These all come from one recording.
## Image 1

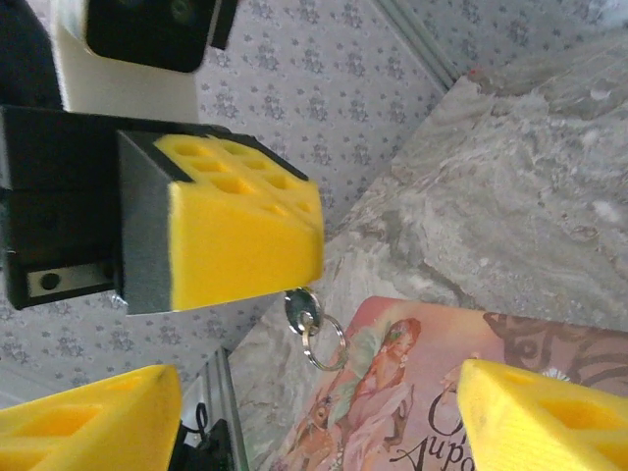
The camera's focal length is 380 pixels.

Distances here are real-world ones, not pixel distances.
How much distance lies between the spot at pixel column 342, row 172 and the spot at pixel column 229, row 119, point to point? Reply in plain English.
Estimated: 24.6 cm.

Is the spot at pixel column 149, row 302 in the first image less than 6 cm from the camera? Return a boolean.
False

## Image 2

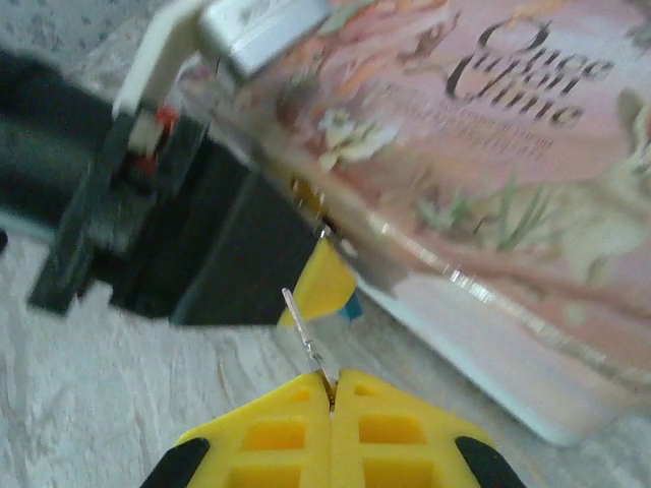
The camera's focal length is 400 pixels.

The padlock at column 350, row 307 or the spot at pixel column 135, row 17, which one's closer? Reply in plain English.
The nearer one is the padlock at column 350, row 307.

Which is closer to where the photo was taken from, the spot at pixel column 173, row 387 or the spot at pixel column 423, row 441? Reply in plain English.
the spot at pixel column 423, row 441

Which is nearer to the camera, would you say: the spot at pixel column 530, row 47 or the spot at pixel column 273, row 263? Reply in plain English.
The spot at pixel column 273, row 263 is closer to the camera.

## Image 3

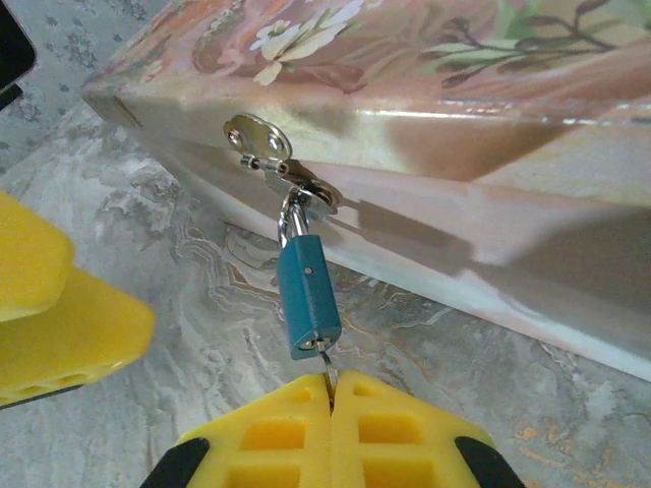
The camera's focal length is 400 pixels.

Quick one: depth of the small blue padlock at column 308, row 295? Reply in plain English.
Around 8.9 cm.

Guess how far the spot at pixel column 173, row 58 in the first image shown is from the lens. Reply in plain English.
Roughly 13.7 cm from the viewpoint.

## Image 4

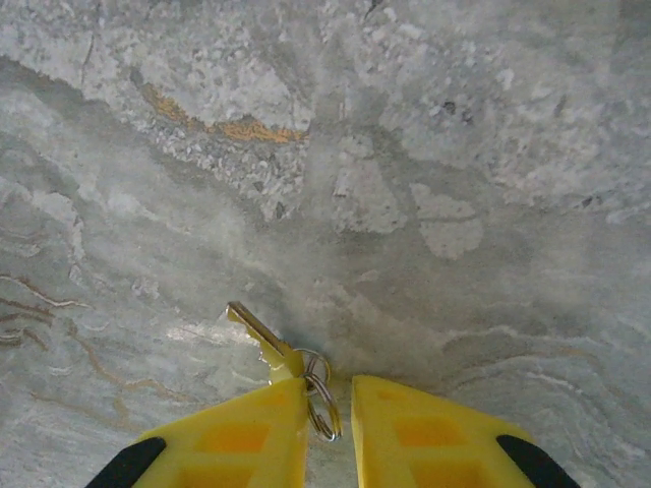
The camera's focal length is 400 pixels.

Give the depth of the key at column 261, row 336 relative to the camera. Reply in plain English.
Around 9.2 cm.

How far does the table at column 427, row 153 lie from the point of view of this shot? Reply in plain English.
Close to 7.5 cm.

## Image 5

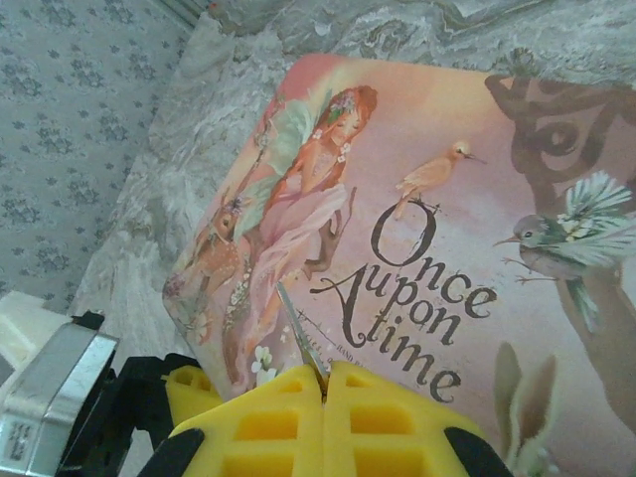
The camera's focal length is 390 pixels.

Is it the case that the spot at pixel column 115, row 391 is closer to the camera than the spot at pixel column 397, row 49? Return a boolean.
True

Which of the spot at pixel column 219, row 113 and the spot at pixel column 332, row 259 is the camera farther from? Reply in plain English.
The more distant is the spot at pixel column 219, row 113.

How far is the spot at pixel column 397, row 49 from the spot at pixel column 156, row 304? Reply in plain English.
Estimated: 34.4 cm.

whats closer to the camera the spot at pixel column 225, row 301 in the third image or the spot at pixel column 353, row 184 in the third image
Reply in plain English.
Closer: the spot at pixel column 353, row 184 in the third image

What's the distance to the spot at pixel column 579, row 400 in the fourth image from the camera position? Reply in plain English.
8.2 cm, roughly.

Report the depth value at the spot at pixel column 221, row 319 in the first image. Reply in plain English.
Roughly 77.6 cm from the viewpoint.

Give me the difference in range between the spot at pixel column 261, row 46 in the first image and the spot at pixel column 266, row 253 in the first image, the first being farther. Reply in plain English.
Roughly 59.3 cm.

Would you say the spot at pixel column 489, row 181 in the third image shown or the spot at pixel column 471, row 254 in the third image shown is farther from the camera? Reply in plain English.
It's the spot at pixel column 471, row 254 in the third image shown.

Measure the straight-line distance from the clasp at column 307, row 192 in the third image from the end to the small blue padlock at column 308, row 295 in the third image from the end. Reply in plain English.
2.7 cm

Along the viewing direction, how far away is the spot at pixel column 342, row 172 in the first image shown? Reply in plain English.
The depth is 78.6 cm.

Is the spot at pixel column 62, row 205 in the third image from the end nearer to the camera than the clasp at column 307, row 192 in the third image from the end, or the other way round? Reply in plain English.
The clasp at column 307, row 192 in the third image from the end is closer to the camera.

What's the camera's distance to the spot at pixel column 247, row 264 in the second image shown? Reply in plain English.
Its depth is about 13.2 cm.

